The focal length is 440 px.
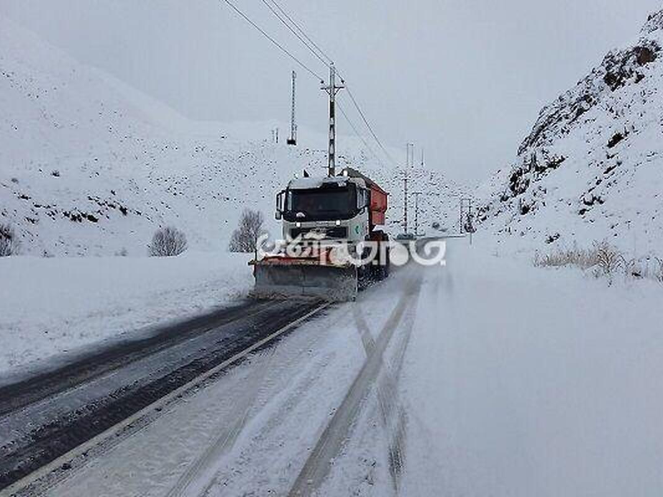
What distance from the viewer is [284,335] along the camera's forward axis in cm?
677

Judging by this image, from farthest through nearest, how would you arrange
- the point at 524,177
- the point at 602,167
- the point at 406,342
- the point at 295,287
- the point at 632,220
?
the point at 524,177
the point at 602,167
the point at 632,220
the point at 295,287
the point at 406,342

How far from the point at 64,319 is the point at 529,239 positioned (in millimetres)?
21594

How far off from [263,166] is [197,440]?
66772mm

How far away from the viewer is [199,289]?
1111 centimetres

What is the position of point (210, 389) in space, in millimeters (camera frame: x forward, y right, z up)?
(4473, -1213, -1424)

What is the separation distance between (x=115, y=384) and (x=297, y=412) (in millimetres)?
2116

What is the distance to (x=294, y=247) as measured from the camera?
11998 mm

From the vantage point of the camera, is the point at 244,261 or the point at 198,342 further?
the point at 244,261

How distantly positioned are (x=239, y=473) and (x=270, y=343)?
134 inches

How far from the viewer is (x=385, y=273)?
50.0 ft

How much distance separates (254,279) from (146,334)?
5.80m

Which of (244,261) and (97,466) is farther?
(244,261)

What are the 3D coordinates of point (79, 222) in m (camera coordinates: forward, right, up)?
(24.82, -13.99, 1.47)

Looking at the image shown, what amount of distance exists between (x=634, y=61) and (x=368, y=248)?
28873 millimetres

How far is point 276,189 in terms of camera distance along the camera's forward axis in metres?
61.1

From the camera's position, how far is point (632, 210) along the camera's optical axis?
53.7 feet

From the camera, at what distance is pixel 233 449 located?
3.23 m

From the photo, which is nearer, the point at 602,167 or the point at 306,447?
the point at 306,447

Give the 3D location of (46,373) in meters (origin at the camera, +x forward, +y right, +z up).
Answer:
(5.05, -3.21, -1.40)

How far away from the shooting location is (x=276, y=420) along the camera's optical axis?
12.2 ft

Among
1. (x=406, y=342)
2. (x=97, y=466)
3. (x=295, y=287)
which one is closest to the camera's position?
(x=97, y=466)

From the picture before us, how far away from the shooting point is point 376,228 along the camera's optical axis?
15.6m
